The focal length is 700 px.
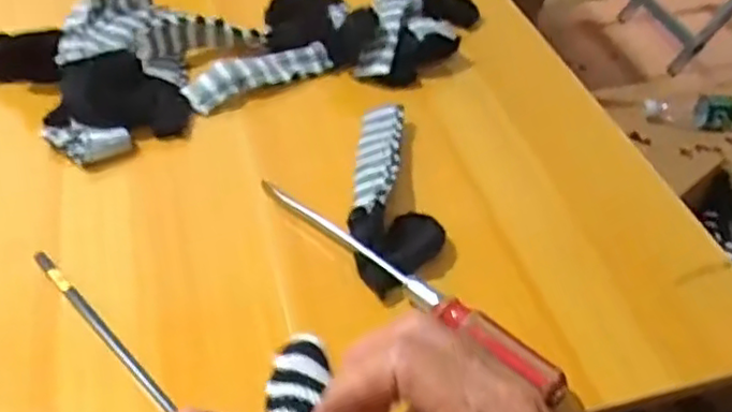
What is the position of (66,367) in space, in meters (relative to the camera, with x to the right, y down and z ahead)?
(-0.172, 0.092, 0.401)

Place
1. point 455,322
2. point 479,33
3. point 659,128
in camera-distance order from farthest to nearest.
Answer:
point 659,128, point 479,33, point 455,322

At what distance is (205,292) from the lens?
44.0cm

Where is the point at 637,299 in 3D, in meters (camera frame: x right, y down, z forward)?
(0.173, 0.060, 0.447)

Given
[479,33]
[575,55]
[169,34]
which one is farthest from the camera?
[575,55]

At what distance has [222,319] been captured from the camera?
0.428 metres

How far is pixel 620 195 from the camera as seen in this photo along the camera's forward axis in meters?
0.496

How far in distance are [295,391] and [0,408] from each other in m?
0.209

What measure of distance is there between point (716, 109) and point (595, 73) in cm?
26.4

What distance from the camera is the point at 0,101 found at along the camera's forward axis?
579 mm

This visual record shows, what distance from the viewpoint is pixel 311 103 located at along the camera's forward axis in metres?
0.587

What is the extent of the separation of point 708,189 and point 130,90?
828 mm

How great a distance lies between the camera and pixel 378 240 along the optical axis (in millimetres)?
456

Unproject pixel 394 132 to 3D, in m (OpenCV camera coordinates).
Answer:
(0.021, -0.055, 0.528)

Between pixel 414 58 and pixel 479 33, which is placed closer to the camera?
pixel 414 58

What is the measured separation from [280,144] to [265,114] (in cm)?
3.4

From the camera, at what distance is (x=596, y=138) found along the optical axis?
53.6 cm

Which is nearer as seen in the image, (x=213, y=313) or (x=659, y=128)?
(x=213, y=313)

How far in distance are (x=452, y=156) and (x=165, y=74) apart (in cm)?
25.7

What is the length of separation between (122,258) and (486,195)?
0.838 ft

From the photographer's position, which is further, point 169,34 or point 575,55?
point 575,55

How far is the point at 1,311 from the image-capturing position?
42.2 cm

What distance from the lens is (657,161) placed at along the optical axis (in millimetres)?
1395
